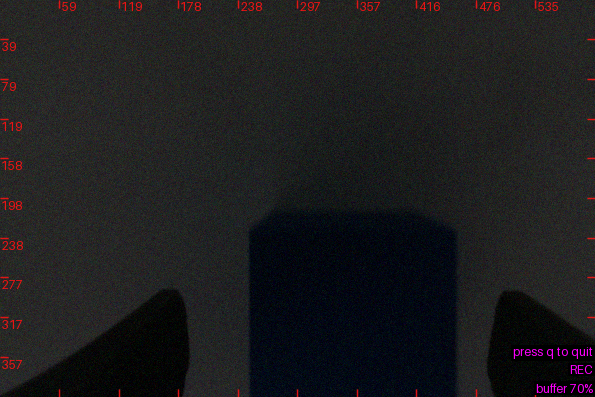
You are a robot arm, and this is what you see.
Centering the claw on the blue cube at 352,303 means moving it 0.4cm right and 1.0cm up.
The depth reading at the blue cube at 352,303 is 11.3cm.
